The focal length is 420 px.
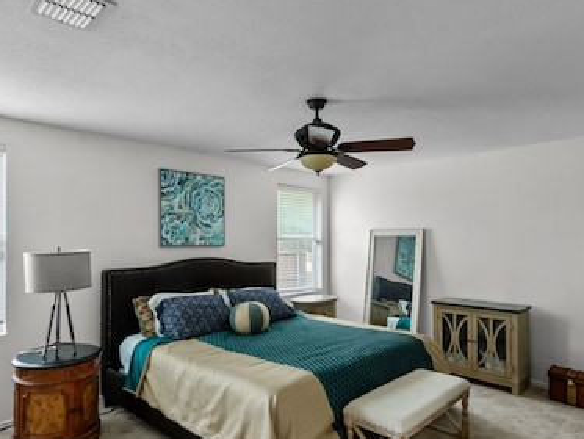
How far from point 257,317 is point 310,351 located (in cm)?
79

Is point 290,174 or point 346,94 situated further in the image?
point 290,174

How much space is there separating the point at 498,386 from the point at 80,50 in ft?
14.4

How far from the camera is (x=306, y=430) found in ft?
7.27

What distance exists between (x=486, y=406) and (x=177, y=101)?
358cm

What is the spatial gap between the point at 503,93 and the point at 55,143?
353 cm

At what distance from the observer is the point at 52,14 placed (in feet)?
6.02

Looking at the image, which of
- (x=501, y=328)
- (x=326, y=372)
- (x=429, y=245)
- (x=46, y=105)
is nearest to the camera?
(x=326, y=372)

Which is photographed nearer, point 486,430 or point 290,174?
point 486,430

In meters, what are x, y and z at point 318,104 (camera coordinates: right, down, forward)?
(0.18, -0.80, 2.97)

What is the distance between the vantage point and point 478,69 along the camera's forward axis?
2472 mm

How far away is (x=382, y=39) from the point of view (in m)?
2.09

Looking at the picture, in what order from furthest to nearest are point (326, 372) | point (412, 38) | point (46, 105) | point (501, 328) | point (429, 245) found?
point (429, 245)
point (501, 328)
point (46, 105)
point (326, 372)
point (412, 38)

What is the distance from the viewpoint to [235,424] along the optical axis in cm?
232

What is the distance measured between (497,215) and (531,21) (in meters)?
2.93

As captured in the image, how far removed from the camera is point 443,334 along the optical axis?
14.6 feet

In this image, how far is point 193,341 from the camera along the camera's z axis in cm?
326

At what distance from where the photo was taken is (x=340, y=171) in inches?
222

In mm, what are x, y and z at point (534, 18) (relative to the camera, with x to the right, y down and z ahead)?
(1070, -883, 1904)

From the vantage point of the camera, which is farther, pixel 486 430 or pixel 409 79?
pixel 486 430

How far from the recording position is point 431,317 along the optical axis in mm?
4927

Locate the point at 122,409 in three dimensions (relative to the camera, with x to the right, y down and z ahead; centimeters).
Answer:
(-147, 166, 352)

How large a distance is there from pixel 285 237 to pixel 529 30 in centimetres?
396
